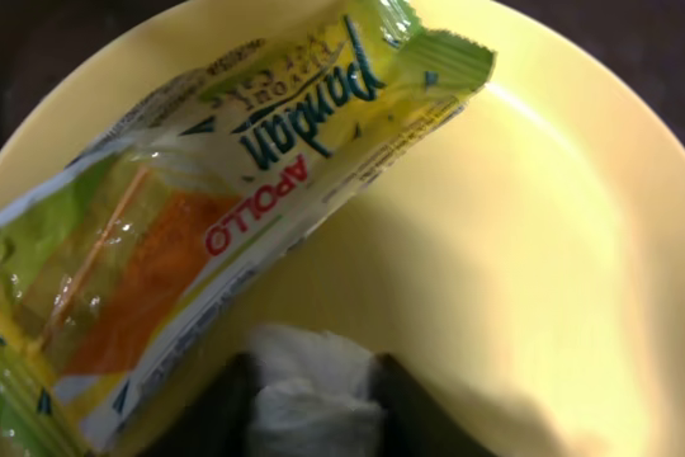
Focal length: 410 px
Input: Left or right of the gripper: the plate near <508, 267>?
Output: right
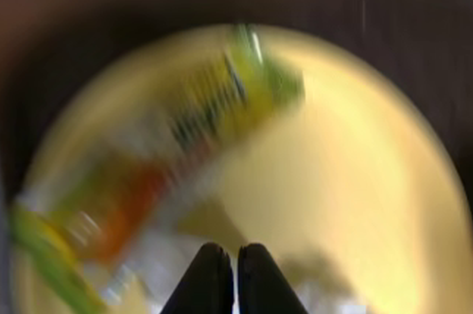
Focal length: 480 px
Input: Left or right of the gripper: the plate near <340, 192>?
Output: right
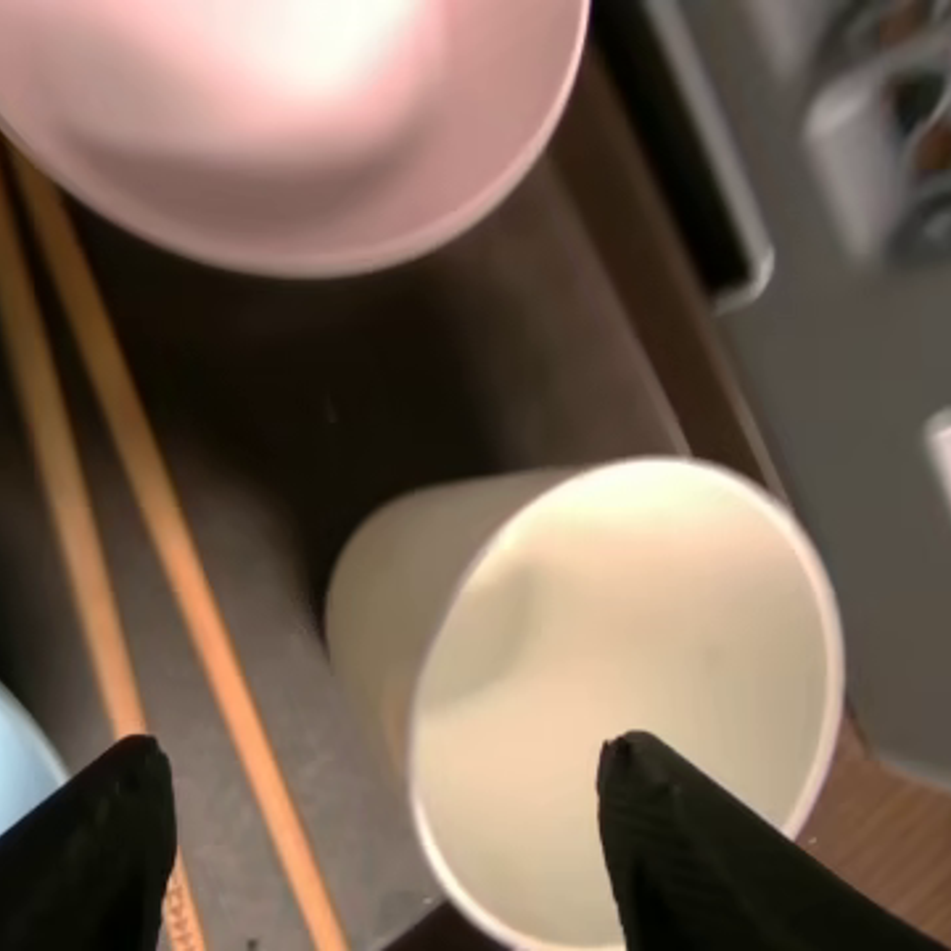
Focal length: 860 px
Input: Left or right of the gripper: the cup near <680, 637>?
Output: right
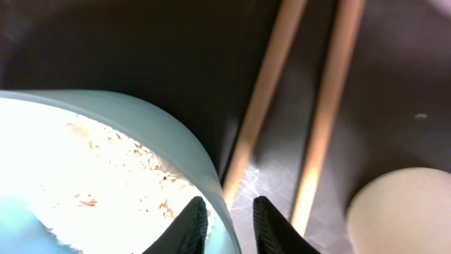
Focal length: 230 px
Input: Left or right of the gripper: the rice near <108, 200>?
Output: left
